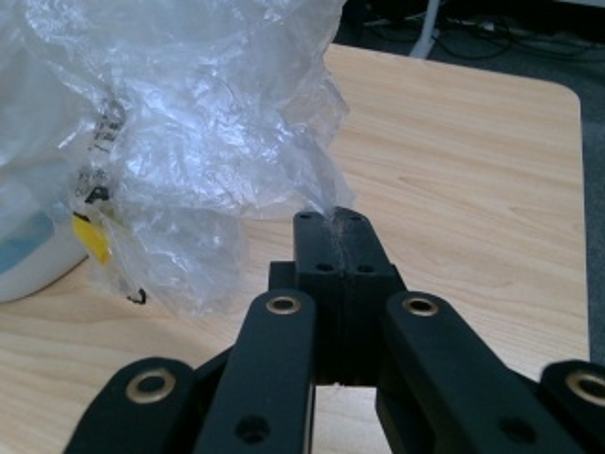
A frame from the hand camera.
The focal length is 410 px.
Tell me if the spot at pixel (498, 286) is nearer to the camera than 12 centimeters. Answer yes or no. No
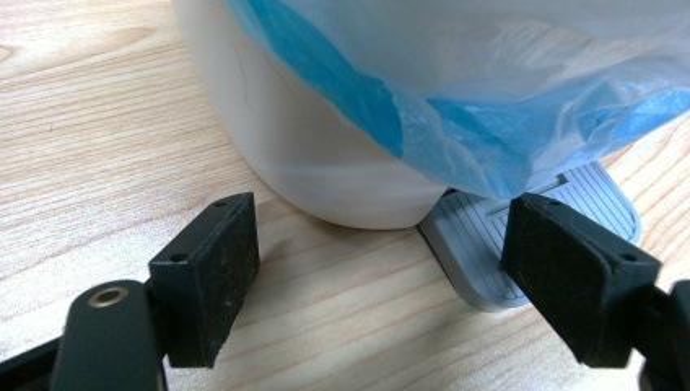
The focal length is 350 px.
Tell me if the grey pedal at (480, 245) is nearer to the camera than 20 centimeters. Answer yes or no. Yes
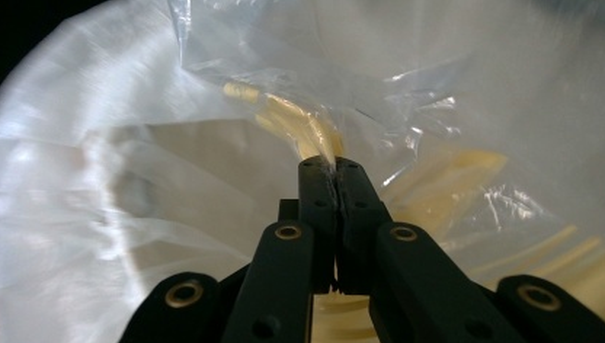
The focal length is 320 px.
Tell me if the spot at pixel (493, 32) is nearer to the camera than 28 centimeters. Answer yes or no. Yes
